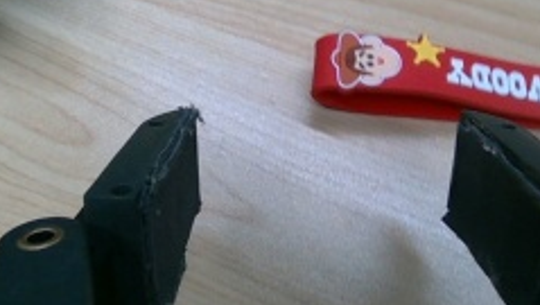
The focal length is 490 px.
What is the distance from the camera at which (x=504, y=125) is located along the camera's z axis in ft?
0.29

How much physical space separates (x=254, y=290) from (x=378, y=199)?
0.04m

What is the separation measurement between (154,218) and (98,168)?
0.06 m

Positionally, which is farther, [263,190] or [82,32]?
[82,32]

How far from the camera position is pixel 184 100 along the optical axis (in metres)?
0.14

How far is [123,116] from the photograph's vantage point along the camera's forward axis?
13.4cm

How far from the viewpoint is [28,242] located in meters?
0.07

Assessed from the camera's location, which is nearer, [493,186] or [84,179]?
[493,186]

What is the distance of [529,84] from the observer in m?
0.13

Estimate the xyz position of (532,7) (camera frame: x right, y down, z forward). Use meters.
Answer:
(0.084, -0.046, 0.152)

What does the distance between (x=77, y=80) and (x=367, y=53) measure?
8.0 centimetres

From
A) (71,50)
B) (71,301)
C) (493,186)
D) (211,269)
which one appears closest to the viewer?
(71,301)

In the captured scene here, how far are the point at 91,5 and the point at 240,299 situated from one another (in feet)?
0.33

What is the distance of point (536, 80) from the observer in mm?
129

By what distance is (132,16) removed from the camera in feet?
0.49

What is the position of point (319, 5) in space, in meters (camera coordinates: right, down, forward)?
(0.016, -0.046, 0.152)

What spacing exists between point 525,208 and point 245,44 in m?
0.09

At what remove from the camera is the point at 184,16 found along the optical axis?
5.88 inches

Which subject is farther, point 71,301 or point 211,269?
point 211,269

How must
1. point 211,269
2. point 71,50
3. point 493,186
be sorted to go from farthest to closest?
point 71,50 > point 211,269 > point 493,186

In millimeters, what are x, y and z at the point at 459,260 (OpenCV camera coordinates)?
(45, 26, 116)

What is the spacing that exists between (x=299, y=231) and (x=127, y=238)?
58 mm

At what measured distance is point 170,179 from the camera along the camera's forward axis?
7.9 cm
